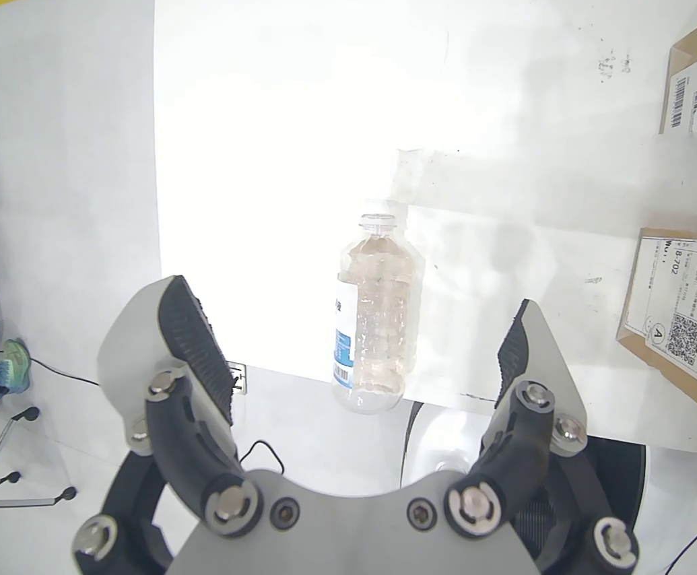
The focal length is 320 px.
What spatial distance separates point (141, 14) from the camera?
2.941ft

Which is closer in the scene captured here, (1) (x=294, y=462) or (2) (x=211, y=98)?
(2) (x=211, y=98)

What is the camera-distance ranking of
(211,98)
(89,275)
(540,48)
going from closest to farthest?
(540,48) < (211,98) < (89,275)

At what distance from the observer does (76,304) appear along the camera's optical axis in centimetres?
120.7

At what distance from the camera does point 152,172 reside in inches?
39.47

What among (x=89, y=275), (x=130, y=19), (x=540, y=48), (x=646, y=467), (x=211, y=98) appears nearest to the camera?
(x=540, y=48)

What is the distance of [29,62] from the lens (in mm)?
1016

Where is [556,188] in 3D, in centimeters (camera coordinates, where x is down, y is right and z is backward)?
(-8.0, 16.8, -25.1)

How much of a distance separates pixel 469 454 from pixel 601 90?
2.013 ft

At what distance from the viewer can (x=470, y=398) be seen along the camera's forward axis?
1.024ft

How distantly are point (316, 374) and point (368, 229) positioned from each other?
172 mm

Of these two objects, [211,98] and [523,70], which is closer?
[523,70]

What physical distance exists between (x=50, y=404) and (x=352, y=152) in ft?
6.101

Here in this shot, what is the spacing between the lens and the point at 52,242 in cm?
116.3

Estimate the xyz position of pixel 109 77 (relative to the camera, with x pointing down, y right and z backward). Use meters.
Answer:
(-0.651, -0.744, -0.963)

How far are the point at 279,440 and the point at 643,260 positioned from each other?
1.122m

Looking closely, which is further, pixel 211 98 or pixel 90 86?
pixel 90 86

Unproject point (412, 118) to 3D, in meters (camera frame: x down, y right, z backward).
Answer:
(-0.142, 0.054, -0.267)

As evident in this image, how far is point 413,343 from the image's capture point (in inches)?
12.29

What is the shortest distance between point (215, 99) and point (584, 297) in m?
0.381

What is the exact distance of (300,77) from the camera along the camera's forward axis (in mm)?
280

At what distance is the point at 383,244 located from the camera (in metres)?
0.236

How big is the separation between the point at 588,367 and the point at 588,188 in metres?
0.155
